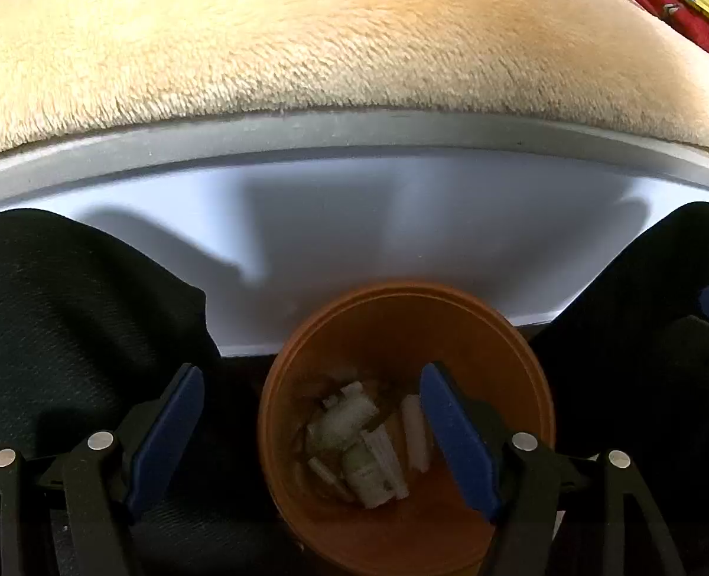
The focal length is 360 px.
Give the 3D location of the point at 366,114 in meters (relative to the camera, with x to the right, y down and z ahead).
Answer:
(0.006, -0.066, 0.127)

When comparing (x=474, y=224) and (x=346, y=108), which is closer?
(x=346, y=108)

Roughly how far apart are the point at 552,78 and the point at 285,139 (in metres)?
0.11

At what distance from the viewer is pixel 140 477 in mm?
61

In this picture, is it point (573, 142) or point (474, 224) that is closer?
point (573, 142)

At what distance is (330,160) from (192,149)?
7.2 cm

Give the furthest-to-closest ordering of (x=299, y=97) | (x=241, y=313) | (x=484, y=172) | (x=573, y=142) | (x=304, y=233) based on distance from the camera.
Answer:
(x=241, y=313)
(x=304, y=233)
(x=484, y=172)
(x=573, y=142)
(x=299, y=97)

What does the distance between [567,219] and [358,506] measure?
40.5 centimetres

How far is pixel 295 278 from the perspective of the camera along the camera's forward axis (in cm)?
28.7

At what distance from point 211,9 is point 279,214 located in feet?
0.45

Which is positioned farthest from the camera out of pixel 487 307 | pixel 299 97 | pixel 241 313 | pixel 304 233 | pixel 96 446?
pixel 241 313

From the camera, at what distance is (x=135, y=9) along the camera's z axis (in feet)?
0.25

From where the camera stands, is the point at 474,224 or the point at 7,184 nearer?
the point at 7,184

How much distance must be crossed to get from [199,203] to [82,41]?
12.2 cm

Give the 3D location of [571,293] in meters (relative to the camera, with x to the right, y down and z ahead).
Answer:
(0.288, 0.009, 0.419)

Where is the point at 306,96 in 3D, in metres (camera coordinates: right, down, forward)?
(-0.015, -0.064, 0.108)

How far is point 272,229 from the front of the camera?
225 millimetres

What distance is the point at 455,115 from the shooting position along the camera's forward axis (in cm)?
13.1

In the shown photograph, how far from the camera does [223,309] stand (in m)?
0.32

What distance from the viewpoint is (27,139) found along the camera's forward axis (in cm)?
8.6

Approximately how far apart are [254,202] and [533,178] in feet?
0.57

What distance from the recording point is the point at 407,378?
48.0cm

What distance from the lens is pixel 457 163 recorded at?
0.624 feet
